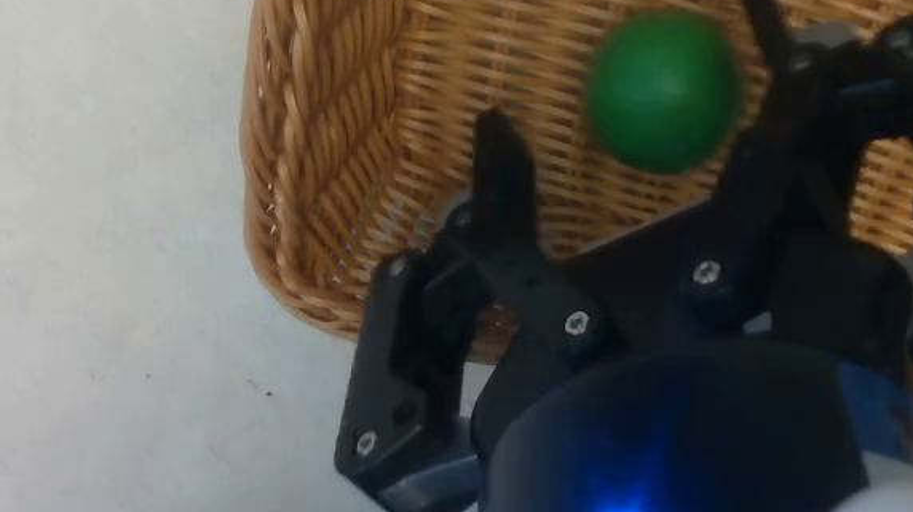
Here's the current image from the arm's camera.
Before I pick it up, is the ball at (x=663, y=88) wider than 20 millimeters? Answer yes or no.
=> yes
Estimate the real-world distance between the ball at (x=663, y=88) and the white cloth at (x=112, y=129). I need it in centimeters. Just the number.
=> 18
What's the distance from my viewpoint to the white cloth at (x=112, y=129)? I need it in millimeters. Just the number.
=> 313
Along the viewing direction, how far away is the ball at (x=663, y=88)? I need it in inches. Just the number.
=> 10
